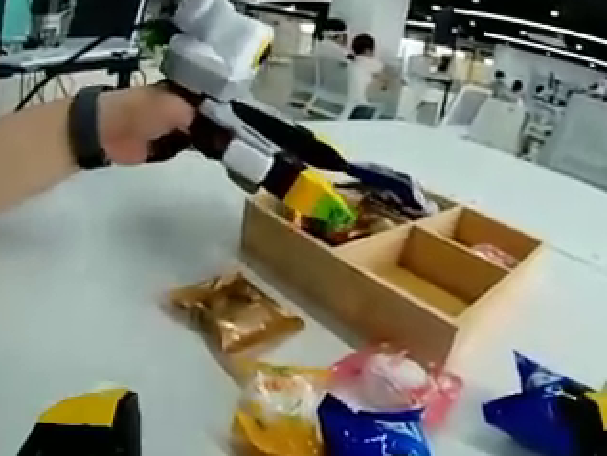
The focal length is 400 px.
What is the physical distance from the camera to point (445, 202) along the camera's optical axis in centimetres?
41.1

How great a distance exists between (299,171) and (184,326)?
0.125 meters

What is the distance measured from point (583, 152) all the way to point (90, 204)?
1371 millimetres

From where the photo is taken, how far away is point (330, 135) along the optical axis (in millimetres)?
848

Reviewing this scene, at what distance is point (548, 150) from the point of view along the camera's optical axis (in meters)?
1.205

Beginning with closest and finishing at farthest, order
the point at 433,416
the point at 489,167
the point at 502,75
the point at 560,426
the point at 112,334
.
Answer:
the point at 560,426
the point at 433,416
the point at 112,334
the point at 489,167
the point at 502,75

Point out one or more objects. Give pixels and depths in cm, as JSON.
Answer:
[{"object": "box", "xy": [401, 269], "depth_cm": 34.5}, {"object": "brown nut packet", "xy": [234, 311], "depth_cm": 25.4}, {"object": "yellow packet", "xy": [282, 416], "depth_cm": 17.5}, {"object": "white table", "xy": [75, 286], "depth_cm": 26.7}]

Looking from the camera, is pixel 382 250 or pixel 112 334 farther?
pixel 382 250

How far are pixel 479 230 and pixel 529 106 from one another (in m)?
5.176

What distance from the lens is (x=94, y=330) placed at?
0.230m

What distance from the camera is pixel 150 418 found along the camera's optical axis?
7.12 inches

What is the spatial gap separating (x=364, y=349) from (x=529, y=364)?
0.101m

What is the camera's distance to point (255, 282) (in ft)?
1.014

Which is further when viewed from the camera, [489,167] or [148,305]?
[489,167]

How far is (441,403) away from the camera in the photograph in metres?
0.201

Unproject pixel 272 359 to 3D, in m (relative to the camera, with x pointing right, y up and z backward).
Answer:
(-0.020, -0.079, -0.235)

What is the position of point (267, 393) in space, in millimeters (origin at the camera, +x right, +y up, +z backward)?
(-20, -81, -186)

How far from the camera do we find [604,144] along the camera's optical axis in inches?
40.67
